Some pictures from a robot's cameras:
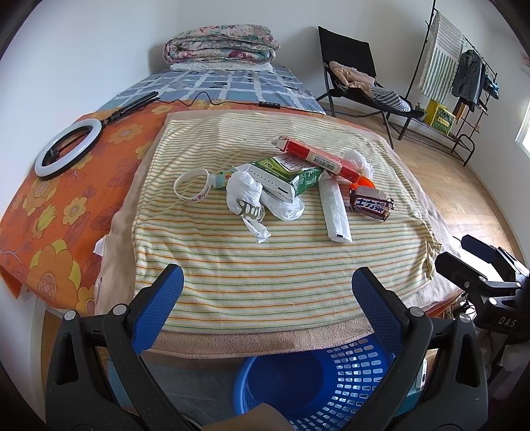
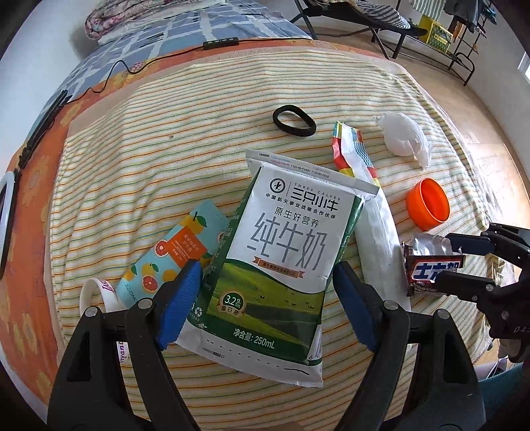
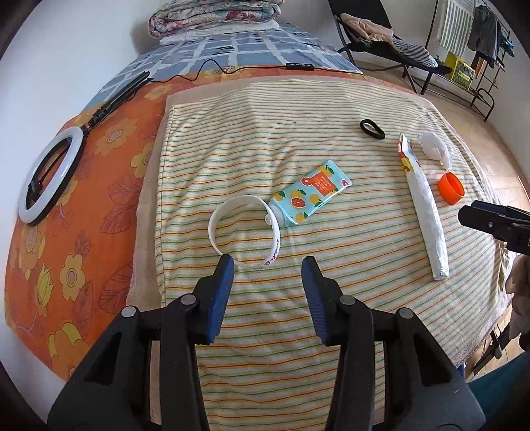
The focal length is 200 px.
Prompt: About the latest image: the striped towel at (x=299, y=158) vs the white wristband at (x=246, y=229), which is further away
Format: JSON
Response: {"result": "striped towel"}

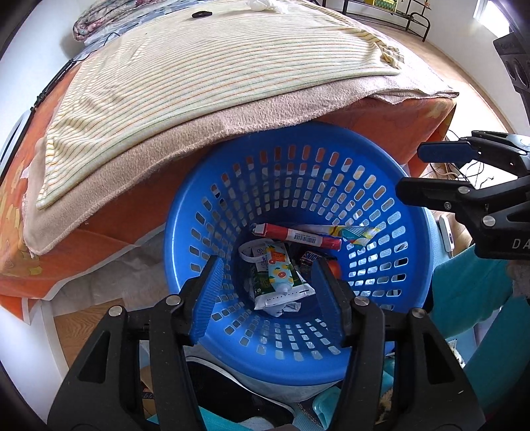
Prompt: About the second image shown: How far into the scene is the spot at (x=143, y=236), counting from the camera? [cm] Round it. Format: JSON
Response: {"result_cm": 13}

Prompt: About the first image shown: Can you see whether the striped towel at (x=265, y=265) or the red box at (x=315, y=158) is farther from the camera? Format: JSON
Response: {"result": "red box"}

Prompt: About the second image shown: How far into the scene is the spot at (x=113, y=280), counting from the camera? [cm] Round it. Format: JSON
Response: {"result_cm": 12}

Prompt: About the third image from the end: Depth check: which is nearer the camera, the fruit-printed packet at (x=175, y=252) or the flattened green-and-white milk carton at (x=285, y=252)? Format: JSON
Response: {"result": "flattened green-and-white milk carton"}

